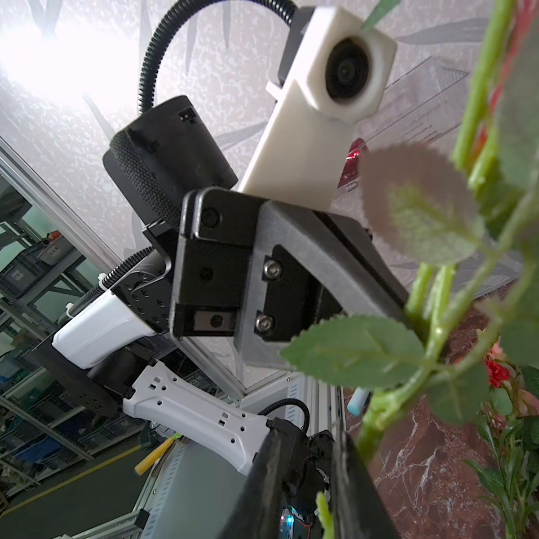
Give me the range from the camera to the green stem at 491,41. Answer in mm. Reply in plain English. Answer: 51 millimeters from the camera.
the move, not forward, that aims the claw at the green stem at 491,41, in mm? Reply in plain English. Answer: It needs 30 millimeters to the right and 97 millimeters up.
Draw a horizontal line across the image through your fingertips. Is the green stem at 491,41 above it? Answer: Yes.
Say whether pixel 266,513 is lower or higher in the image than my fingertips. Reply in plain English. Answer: In the image, pixel 266,513 appears lower than the fingertips.
